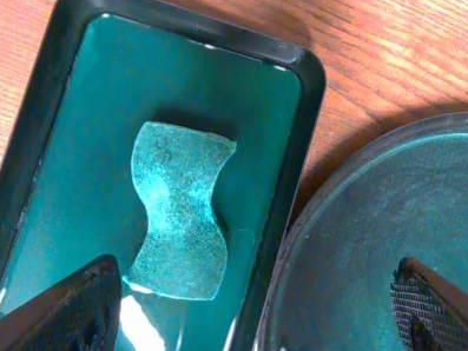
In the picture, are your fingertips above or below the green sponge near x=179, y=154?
Below
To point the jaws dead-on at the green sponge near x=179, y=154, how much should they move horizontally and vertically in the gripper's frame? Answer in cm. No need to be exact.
Left by 5 centimeters and down by 5 centimeters
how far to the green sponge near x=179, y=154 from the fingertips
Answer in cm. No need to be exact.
About 17 centimeters
